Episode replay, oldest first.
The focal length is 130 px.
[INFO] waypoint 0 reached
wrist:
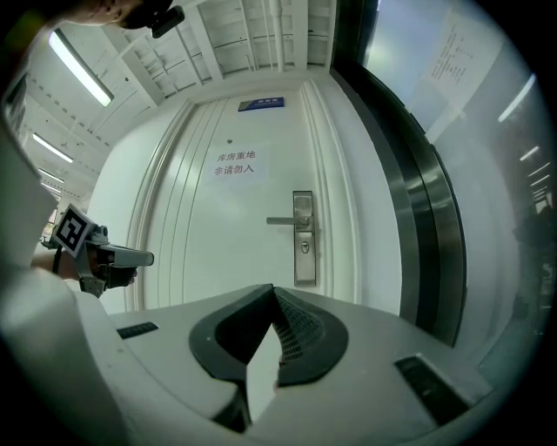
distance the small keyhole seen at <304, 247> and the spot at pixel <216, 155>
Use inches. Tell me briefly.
Around 23.2 inches, point to point.

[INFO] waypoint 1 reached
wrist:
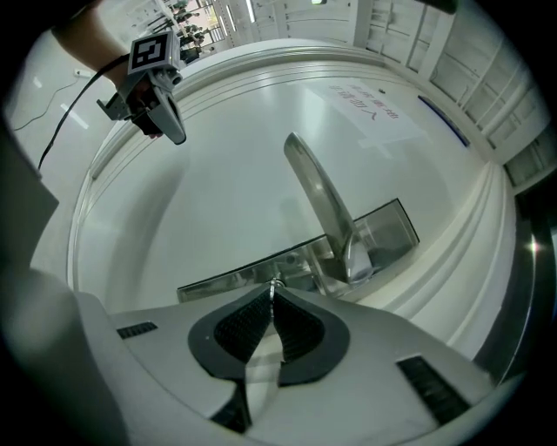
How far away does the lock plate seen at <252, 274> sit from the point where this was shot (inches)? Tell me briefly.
5.5 inches, roughly.

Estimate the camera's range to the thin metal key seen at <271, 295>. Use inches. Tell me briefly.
3.9 inches, roughly.

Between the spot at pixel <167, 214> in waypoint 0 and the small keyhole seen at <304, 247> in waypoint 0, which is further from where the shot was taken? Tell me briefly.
The spot at pixel <167, 214> in waypoint 0, I'd say.

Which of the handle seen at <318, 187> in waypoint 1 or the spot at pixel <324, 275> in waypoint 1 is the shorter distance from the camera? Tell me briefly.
The handle seen at <318, 187> in waypoint 1, I think.

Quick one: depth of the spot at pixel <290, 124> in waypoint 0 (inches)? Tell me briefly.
That's 23.3 inches.

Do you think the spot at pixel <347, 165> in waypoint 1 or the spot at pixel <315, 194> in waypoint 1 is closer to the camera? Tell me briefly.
Should be the spot at pixel <315, 194> in waypoint 1.

